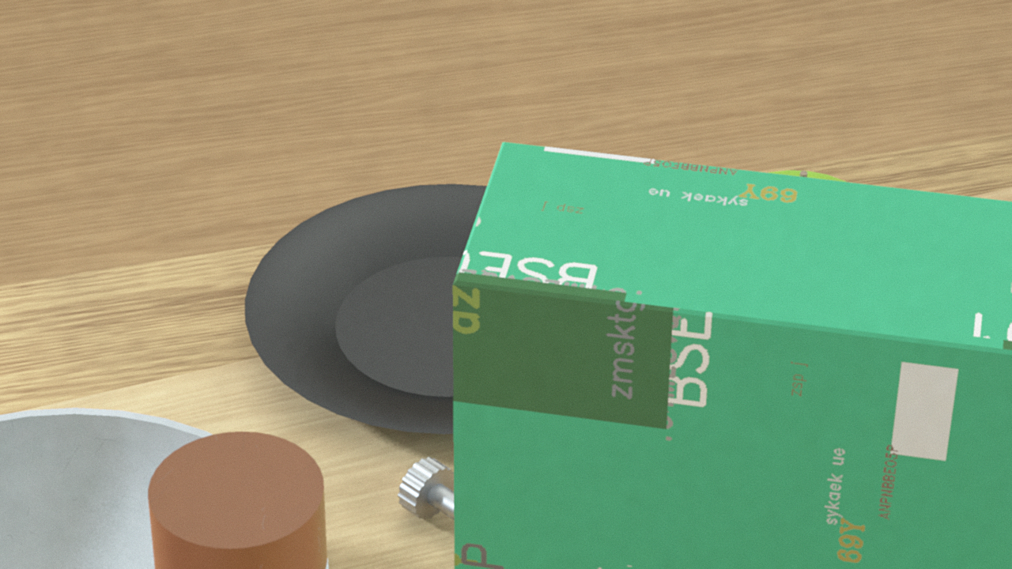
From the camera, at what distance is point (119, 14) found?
2.856 metres

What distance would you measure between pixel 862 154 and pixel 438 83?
43.3 cm

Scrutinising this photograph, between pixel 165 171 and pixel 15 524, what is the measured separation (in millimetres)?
1771

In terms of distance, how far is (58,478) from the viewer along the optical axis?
0.882 meters

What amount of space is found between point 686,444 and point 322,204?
1.945 metres

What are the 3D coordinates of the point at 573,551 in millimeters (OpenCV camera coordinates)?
(17, 67, 689)

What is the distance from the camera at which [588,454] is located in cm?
66.9

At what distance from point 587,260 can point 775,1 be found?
7.449 ft

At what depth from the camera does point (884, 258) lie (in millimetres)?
654

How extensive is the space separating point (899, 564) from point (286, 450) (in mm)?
242

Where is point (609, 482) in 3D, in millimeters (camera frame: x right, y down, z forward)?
(25, 49, 673)

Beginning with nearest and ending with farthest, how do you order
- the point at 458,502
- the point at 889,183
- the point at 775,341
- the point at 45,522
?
the point at 775,341 → the point at 458,502 → the point at 45,522 → the point at 889,183

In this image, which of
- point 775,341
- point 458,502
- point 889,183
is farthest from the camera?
point 889,183

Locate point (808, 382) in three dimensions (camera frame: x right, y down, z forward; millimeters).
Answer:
(71, 23, 642)

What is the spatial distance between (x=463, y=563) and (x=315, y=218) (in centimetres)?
33.2

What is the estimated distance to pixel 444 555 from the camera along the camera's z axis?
0.889m

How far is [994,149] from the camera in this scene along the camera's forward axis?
3.540ft

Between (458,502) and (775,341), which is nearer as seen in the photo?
(775,341)

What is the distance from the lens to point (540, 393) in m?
0.660

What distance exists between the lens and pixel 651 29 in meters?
2.841

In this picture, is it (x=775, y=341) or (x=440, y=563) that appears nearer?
(x=775, y=341)

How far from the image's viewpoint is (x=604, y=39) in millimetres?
2826
